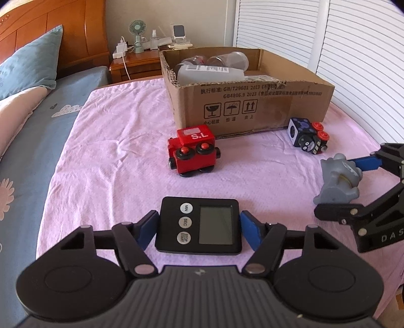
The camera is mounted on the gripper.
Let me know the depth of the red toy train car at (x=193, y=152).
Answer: Maybe 181mm.
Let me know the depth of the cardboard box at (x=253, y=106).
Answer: Maybe 213mm.
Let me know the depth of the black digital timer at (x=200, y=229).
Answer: Maybe 139mm.
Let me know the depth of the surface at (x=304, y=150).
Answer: Maybe 219mm.
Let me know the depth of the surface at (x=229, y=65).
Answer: Maybe 332mm.
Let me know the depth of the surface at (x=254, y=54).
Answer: Maybe 387mm.
